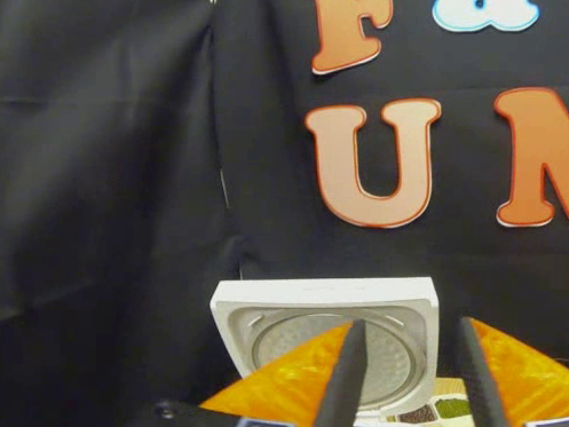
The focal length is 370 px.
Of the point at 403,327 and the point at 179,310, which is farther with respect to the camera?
the point at 179,310

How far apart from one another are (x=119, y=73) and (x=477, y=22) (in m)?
0.832

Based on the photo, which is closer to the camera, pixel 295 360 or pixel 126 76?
pixel 295 360

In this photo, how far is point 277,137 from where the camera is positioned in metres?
0.949

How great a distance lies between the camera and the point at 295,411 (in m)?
0.099

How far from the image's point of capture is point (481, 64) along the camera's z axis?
0.613m

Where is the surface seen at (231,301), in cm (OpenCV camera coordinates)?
(-6.1, 10.6, 38.3)

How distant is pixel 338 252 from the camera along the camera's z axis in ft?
2.938

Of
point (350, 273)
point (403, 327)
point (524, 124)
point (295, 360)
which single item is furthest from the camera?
point (350, 273)

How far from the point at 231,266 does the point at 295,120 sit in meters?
0.508

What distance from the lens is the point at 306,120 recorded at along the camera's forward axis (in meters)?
0.890

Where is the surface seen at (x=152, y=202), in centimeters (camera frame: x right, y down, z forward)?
(-32.5, -2.3, 85.4)

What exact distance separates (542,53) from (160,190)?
935mm

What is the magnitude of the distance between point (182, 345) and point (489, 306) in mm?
758

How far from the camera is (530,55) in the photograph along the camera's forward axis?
0.547 metres

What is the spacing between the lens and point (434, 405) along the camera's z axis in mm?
584

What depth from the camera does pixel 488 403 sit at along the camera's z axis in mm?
82

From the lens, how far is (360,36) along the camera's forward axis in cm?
76.6

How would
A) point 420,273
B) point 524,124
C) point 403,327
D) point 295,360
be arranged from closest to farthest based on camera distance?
point 295,360, point 403,327, point 524,124, point 420,273

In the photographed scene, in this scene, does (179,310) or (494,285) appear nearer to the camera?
(494,285)

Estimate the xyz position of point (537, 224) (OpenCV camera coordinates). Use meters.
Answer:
(0.496, 0.038, 0.602)

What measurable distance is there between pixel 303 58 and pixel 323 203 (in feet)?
1.391

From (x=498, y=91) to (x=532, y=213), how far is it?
300mm
